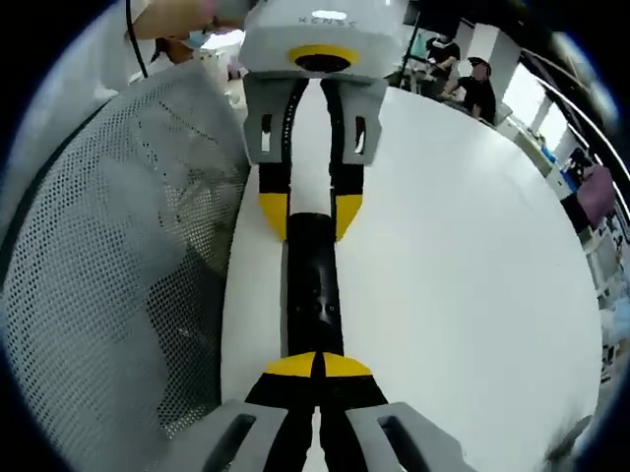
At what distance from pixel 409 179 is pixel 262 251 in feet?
0.673

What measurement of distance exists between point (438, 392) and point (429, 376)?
2.0cm

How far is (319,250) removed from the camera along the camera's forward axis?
16.8 cm

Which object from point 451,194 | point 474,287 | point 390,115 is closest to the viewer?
point 474,287

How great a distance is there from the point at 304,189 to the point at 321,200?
23 mm

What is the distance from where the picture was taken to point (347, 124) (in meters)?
0.118

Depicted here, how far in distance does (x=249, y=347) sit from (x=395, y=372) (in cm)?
11.2

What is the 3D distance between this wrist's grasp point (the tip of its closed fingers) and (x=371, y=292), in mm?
55

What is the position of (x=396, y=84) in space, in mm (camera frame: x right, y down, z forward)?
(747, -1570, 1366)

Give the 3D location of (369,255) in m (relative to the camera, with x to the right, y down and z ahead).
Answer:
(0.048, 0.004, 0.183)

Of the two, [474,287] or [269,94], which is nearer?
[269,94]

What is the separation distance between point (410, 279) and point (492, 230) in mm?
182

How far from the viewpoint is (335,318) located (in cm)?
14.2

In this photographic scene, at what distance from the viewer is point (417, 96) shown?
0.509 meters

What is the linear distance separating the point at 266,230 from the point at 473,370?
242 mm

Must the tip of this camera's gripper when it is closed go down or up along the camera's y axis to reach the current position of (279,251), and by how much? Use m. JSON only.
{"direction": "up", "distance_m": 0.055}

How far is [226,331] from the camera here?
0.139 metres

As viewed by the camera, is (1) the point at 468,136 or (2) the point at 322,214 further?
(1) the point at 468,136

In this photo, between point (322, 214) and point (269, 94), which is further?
point (322, 214)

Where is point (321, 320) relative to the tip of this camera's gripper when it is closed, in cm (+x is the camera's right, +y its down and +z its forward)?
(-0.8, -0.7, 1.1)

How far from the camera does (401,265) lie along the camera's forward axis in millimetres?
180

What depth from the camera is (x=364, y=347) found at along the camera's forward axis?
0.143 m

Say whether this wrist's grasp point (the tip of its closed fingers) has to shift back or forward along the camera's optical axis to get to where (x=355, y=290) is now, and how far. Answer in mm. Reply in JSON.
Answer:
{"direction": "forward", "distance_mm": 38}

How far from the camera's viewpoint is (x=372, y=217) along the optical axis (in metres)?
0.204

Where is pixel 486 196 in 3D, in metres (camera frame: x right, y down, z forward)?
(0.291, -0.094, 0.258)

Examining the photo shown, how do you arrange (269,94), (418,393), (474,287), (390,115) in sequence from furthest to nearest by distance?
1. (390,115)
2. (474,287)
3. (418,393)
4. (269,94)

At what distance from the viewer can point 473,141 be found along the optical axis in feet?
1.258
